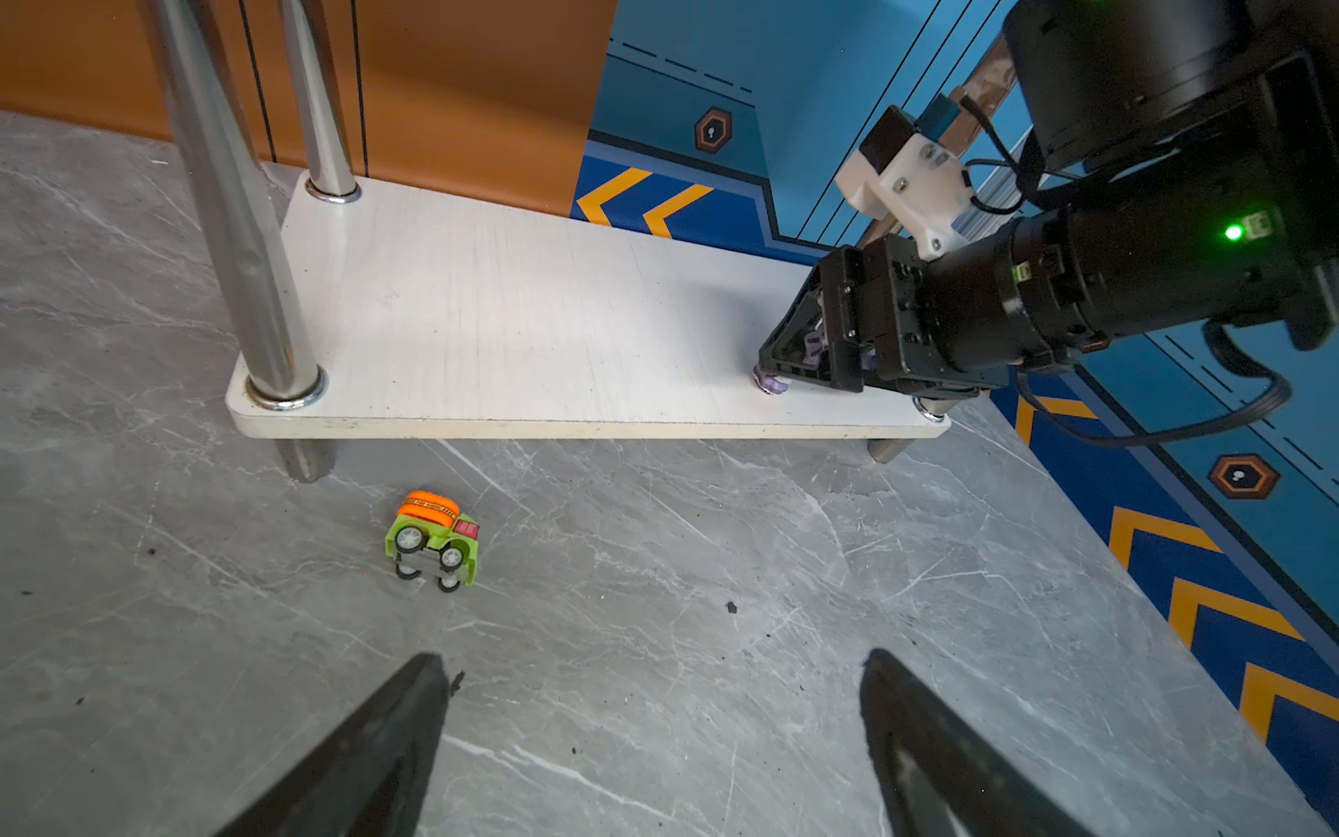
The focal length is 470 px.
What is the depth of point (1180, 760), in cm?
36.7
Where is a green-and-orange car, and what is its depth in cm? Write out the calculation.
Location: (434, 536)
Edges: (391, 527), (477, 555)
Span in the image = √((477 − 391)² + (555 − 527)²) = 90 px
True span ≈ 4.4 cm
Distance from the camera = focal length × true span ÷ span in the image = 470 × 4.4 ÷ 90 = 23.0 cm
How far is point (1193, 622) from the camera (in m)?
0.51
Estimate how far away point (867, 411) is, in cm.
38.0
